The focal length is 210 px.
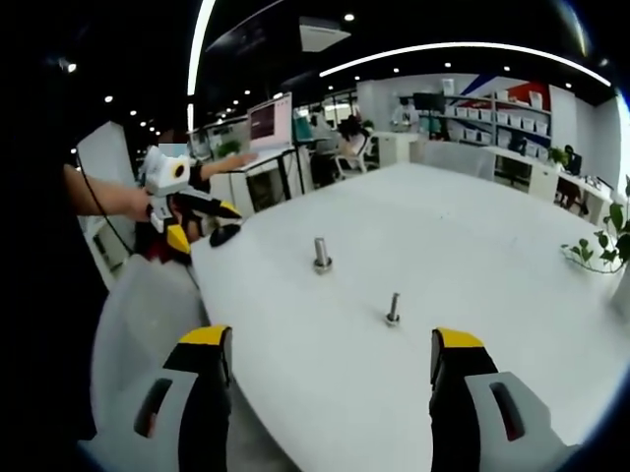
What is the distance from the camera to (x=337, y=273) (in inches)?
14.76

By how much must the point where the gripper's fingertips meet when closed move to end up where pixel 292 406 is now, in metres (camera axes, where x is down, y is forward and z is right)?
(0.126, 0.055, -0.037)

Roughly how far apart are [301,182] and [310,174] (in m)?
0.327

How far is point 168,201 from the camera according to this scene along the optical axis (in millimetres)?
266

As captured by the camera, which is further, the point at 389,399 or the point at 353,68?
the point at 353,68

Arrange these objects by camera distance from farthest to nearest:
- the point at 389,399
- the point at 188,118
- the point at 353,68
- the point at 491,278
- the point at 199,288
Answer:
the point at 353,68
the point at 188,118
the point at 199,288
the point at 491,278
the point at 389,399

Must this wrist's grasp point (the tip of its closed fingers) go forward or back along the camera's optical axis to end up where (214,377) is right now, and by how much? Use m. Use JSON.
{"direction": "back", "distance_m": 0.058}

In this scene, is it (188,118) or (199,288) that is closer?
(199,288)

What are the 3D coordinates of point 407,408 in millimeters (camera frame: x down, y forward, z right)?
(183, 159, 92)

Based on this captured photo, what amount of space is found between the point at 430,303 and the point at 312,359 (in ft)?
0.633

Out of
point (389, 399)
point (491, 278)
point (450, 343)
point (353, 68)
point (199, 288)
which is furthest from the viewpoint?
point (353, 68)

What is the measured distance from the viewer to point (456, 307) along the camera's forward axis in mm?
263

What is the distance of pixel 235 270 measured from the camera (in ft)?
1.379

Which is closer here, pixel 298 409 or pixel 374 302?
pixel 298 409

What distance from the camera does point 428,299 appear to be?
0.289 meters

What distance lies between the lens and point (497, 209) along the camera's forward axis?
0.507 metres

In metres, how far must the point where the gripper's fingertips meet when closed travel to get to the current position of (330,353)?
0.143

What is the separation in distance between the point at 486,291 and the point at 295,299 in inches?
13.10

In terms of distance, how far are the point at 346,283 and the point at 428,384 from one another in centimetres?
21.4

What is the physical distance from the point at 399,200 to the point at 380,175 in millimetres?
320

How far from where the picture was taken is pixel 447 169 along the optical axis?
95.1 centimetres

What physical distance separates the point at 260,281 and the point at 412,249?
0.313 meters

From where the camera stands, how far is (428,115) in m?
2.890

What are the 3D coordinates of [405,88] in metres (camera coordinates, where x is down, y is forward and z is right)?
(-3.554, 3.652, 1.935)

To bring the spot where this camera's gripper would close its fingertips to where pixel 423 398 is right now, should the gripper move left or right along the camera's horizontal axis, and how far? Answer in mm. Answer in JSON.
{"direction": "right", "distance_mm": 110}

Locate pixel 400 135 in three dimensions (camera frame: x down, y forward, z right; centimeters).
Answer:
(-175.5, 298.3, 129.2)

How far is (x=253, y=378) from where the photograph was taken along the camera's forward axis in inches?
8.46
